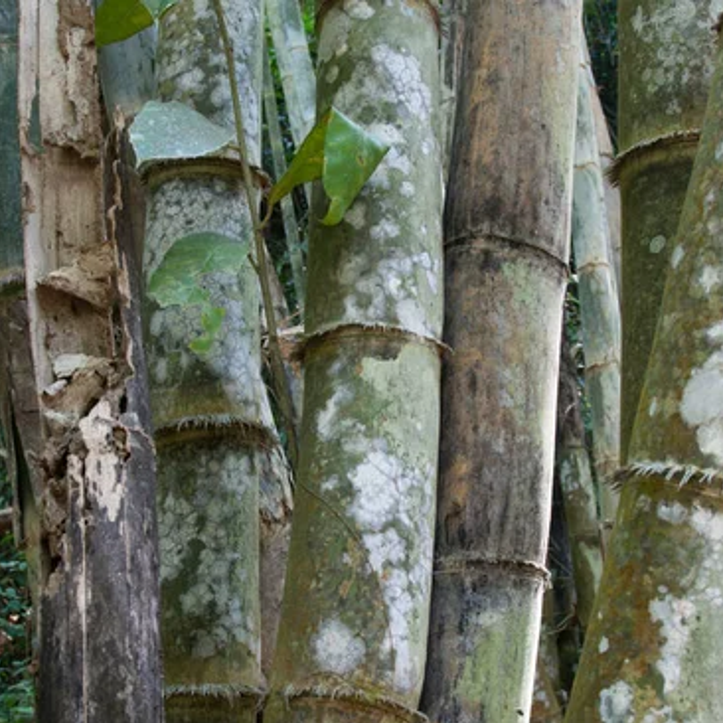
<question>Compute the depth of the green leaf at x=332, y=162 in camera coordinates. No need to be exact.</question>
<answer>The green leaf at x=332, y=162 sits about 1.5 metres away.</answer>
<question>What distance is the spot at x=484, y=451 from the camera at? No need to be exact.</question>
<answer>Its depth is about 1.6 metres.</answer>
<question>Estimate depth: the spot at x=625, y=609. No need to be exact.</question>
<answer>Approximately 1.3 metres.</answer>
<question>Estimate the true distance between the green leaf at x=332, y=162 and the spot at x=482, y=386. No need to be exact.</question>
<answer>About 0.2 metres apart.</answer>
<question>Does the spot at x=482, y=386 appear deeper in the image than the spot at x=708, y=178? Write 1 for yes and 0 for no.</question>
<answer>1</answer>
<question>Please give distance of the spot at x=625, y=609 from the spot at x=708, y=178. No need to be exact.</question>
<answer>~0.3 metres</answer>
